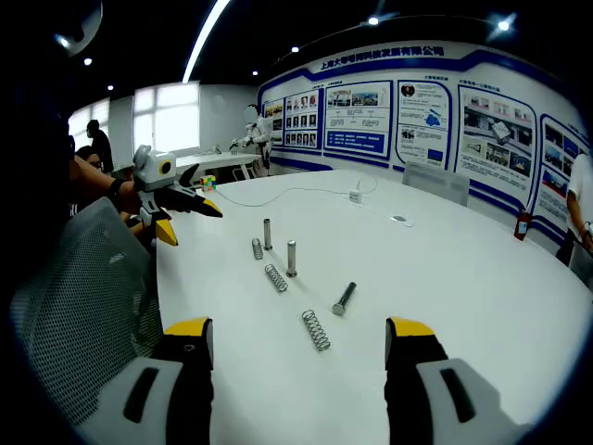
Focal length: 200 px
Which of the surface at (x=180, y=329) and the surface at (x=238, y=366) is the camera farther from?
the surface at (x=238, y=366)
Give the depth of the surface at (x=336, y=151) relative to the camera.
about 273.5 centimeters
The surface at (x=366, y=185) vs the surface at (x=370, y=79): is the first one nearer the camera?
yes
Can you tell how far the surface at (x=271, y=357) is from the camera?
about 16.9 centimeters
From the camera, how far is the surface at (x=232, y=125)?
about 395.1 centimeters
